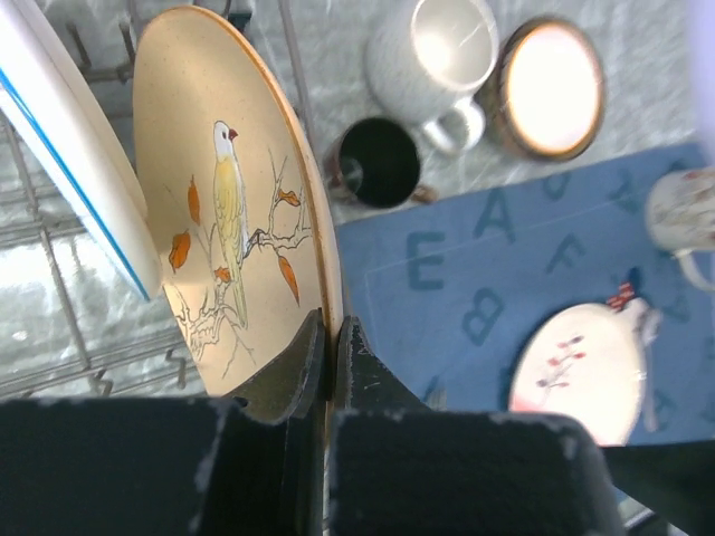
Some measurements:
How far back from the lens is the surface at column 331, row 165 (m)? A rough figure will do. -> Around 0.32 m.
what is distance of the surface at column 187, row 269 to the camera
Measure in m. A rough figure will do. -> Around 0.23 m.
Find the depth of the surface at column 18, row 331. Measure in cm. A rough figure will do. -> 31 cm or so.
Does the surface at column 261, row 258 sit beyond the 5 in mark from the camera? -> Yes
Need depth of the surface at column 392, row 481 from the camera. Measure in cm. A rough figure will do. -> 3 cm, roughly.
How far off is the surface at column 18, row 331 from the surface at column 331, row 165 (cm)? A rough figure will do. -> About 25 cm apart.
